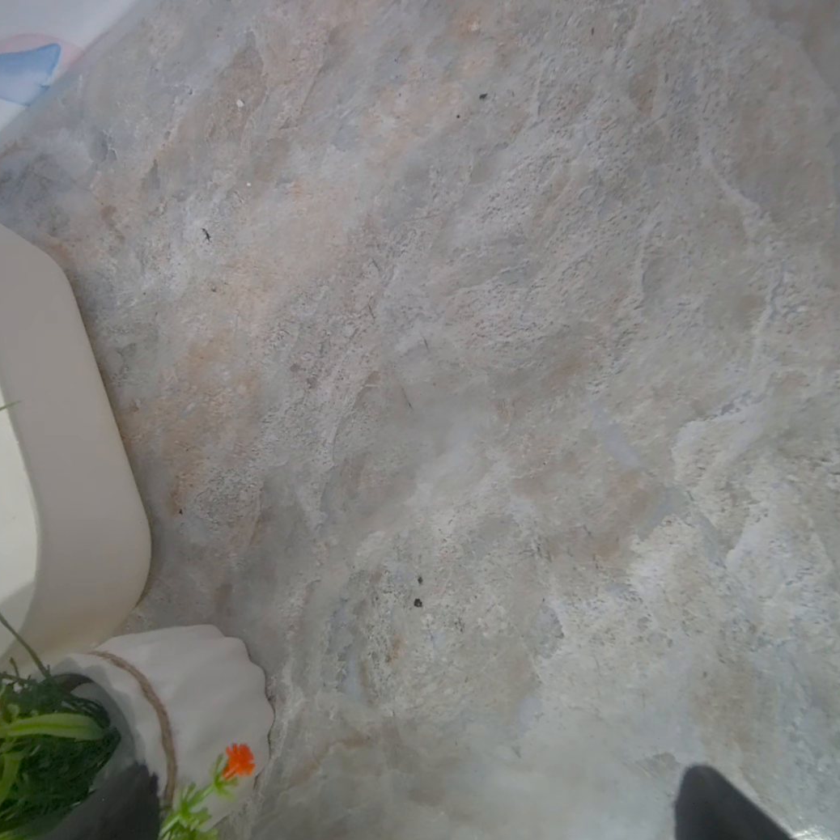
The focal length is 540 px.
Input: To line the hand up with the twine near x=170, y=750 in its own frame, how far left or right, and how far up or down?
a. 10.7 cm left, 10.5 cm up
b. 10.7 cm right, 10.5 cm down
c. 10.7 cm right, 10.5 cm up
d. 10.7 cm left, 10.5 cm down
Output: d
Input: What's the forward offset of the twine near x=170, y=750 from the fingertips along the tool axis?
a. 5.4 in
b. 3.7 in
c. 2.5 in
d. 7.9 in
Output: b
